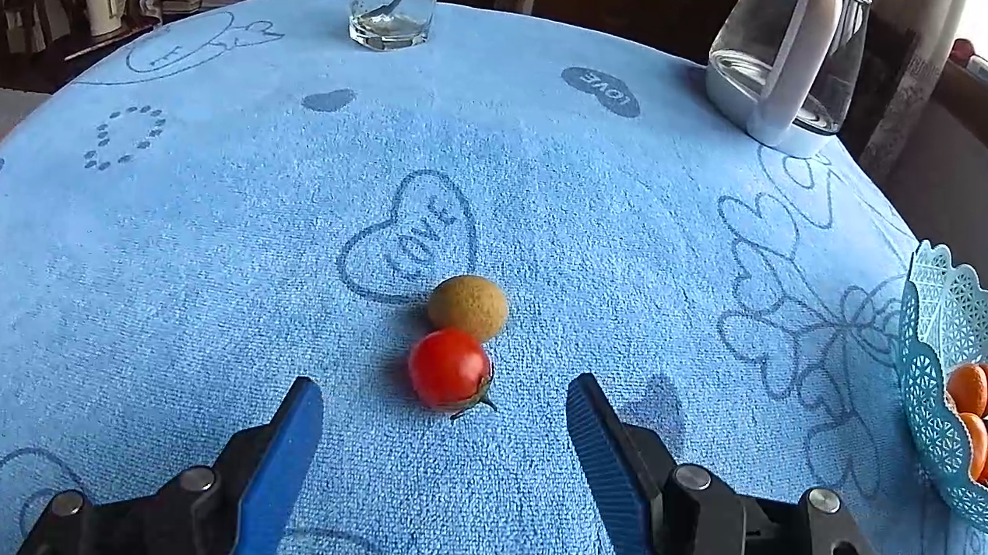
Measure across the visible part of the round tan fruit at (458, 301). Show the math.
Actual span ≈ 2.8 cm
Endpoints: (432, 293), (506, 318)
Apparent span = √((506 - 432)² + (318 - 293)²) = 78 px
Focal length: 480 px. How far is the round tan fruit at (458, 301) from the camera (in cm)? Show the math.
Distance = focal length × actual span / apparent span = 480 × 2.8 / 78 = 17.2 cm
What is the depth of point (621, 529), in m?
0.075
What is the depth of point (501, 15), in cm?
44.2
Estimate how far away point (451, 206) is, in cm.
22.8
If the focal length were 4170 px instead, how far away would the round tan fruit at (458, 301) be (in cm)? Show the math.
Distance = focal length × actual span / apparent span = 4170 × 2.8 / 78 = 149.7 cm
